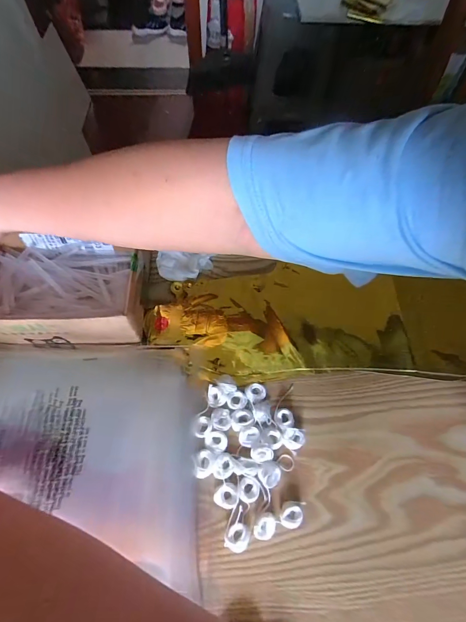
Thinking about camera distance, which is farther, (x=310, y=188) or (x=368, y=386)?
(x=368, y=386)

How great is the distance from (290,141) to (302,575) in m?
0.342

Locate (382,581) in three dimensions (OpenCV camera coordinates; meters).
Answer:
(0.128, 0.233, 0.264)

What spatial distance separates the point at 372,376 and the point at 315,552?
17.6cm

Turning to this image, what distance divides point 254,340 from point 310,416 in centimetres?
9.7

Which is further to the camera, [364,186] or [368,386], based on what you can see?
[368,386]

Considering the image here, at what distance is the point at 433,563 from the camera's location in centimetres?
27.1

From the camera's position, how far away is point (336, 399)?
1.073 feet

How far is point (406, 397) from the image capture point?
0.331 meters

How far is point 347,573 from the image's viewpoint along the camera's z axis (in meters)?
0.267

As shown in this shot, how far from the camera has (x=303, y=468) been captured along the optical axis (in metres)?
0.298

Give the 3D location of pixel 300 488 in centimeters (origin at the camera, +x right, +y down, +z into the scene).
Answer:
(6.4, 16.7, 29.0)

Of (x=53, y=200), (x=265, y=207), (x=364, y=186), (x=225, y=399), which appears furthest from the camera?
(x=225, y=399)

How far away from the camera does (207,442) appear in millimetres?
299

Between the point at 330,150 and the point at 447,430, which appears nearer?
the point at 330,150

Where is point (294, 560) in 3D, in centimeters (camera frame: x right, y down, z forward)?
(5.4, 21.9, 26.9)

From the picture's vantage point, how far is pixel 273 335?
0.350 meters

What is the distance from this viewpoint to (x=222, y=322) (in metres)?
0.344

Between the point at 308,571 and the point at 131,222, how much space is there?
0.325 m

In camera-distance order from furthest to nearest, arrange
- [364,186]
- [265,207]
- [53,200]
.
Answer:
1. [53,200]
2. [265,207]
3. [364,186]

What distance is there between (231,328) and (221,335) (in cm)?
1.3

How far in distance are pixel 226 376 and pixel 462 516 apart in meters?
0.255

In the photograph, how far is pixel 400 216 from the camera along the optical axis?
0.558 ft
